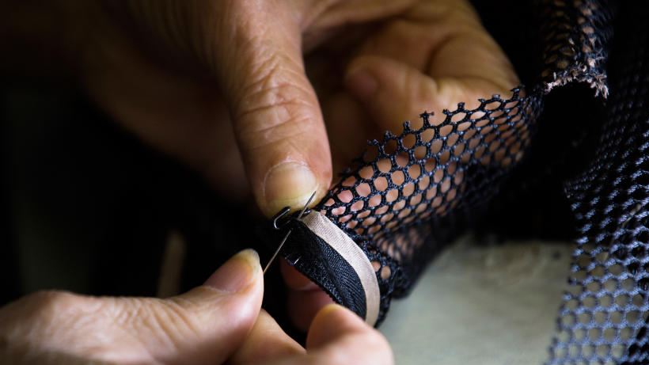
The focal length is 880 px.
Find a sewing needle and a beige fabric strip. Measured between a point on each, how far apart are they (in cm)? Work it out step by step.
Sewing needle: pixel (288, 233), depth: about 21.8 cm
Beige fabric strip: pixel (350, 258), depth: about 21.9 cm
Difference in the image plane: about 1.7 cm
Depth difference = 21.9 - 21.8 = 0.1 cm
Distance = sqrt(difference in the image plane^2 + depth difference^2) = sqrt(1.7^2 + 0.1^2) = 1.7 cm
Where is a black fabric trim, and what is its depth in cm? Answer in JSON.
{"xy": [324, 267], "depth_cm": 21.5}
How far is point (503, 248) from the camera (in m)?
0.299
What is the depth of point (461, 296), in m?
0.273
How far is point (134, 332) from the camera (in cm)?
19.0
